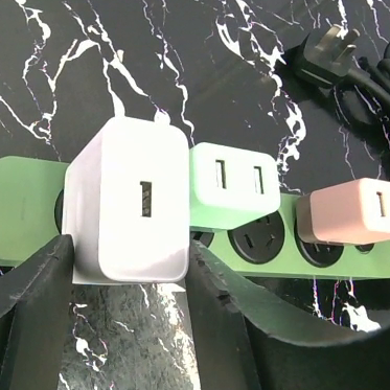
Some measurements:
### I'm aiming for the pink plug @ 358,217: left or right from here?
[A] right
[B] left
[A] right

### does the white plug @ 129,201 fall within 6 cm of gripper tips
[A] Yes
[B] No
[A] Yes

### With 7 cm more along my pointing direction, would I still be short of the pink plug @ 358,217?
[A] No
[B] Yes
[A] No

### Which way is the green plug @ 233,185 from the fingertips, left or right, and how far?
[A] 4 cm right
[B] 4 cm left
[A] 4 cm right

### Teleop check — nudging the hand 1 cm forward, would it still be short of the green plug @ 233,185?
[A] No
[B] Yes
[B] Yes

